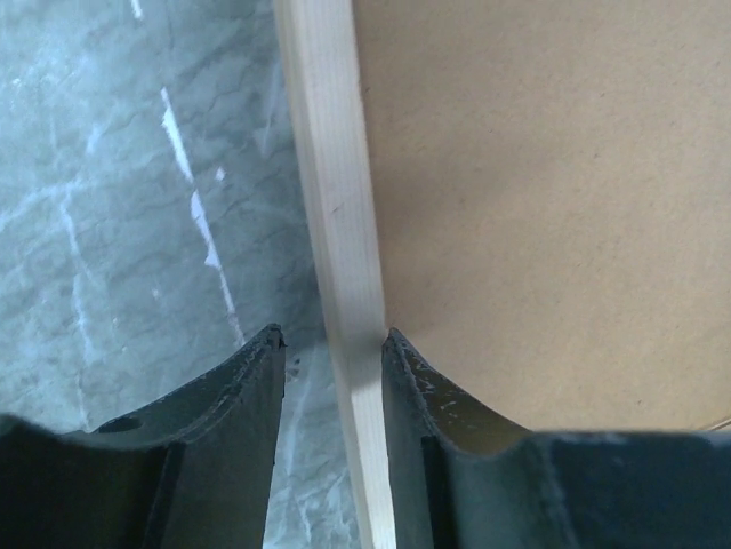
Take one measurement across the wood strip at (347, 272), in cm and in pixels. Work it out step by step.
True size ≈ 1.9 cm
Endpoints: (318, 276), (379, 269)
Size in pixels = sqrt((379 - 318)^2 + (276 - 269)^2) = 61 px
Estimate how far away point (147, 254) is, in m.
0.139
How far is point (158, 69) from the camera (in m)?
0.124
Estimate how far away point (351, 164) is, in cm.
13.4
